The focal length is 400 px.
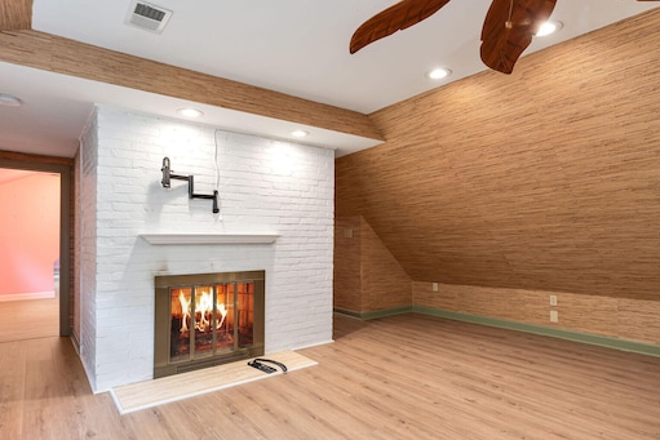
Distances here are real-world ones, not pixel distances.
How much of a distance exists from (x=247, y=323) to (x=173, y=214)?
4.45 feet

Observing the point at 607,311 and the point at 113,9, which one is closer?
the point at 113,9

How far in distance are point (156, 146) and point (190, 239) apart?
35.3 inches

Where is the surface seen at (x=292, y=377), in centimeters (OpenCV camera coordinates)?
(-34, 145, 367)

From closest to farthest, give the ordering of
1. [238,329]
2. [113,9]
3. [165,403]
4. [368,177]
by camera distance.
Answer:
[113,9] → [165,403] → [238,329] → [368,177]

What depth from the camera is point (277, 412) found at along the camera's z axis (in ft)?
9.67

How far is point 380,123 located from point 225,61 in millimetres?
1945

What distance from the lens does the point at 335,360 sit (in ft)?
13.6

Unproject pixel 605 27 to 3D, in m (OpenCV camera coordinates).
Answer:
(1.83, -1.27, 2.69)

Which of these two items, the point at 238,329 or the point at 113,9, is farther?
the point at 238,329

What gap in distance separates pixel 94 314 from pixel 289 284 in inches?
74.7

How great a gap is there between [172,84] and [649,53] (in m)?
3.41

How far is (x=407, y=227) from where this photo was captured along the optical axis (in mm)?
5868

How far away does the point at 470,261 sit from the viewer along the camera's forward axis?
5.63 m

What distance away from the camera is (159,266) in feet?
12.1

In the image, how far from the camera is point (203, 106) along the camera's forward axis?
11.3 ft

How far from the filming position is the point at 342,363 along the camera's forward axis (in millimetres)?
4076

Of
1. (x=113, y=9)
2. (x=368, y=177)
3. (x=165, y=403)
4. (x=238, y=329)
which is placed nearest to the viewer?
(x=113, y=9)

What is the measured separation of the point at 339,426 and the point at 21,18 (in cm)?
329

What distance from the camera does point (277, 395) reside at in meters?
3.26

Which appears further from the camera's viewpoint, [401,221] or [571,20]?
[401,221]

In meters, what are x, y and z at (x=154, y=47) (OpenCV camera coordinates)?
(-1.26, -1.24, 2.99)

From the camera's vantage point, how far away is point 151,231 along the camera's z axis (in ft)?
12.1
